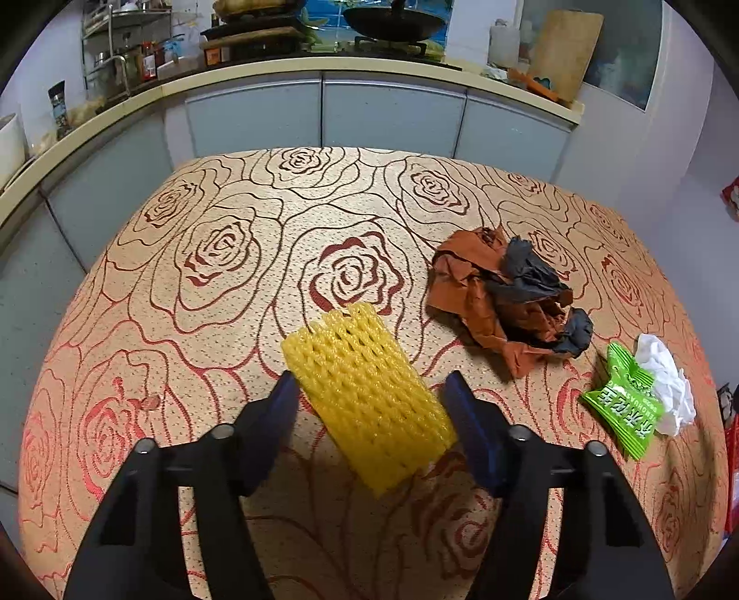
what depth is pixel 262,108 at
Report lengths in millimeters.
About 536 mm from the camera.
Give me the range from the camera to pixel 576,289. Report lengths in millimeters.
About 180 mm from the camera.
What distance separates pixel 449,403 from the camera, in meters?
0.112 m.
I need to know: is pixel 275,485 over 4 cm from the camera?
Yes.
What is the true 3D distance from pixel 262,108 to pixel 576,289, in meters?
The distance is about 0.727 m.
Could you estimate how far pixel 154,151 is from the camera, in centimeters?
Somewhere near 49.1 cm.
